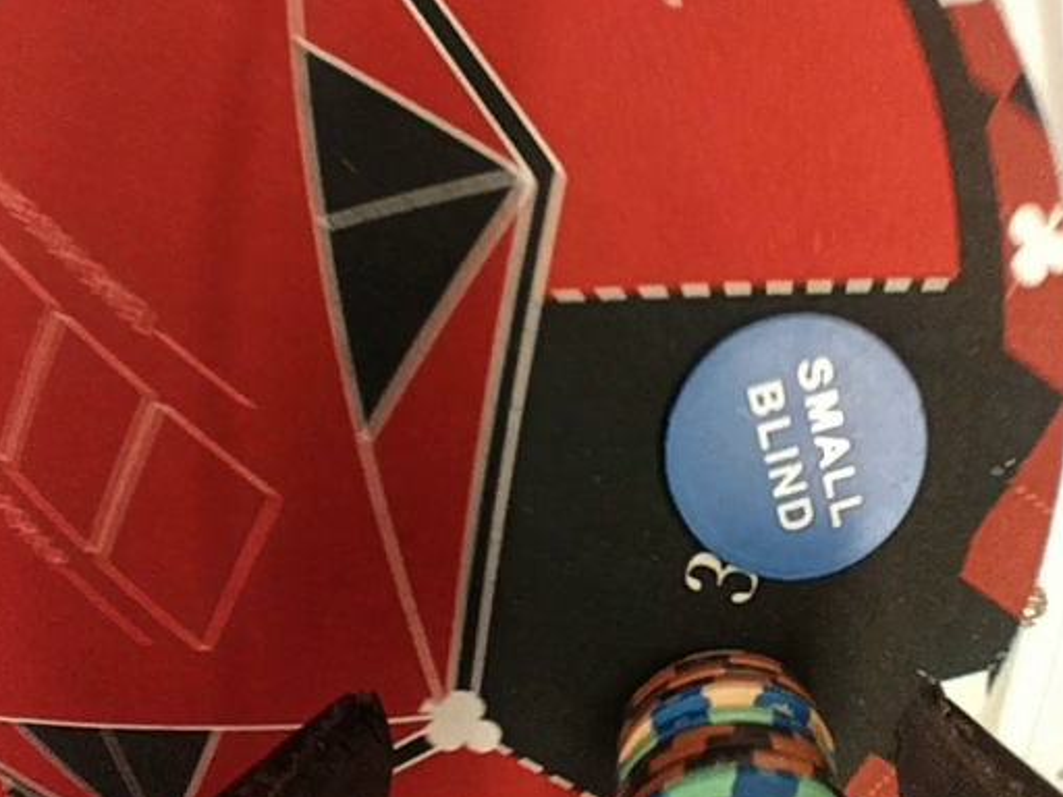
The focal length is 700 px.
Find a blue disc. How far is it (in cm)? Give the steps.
Position in the image: (794, 449)
Edges: (796, 314), (796, 578)
Size in pixels = 578 - 314 = 264 px
Real size ≈ 4.8 cm
Distance = focal length · real size / size in pixels = 700 · 4.8 / 264 = 12.7 cm
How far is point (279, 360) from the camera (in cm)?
12.5
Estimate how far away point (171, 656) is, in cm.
12.9
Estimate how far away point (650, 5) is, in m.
0.120
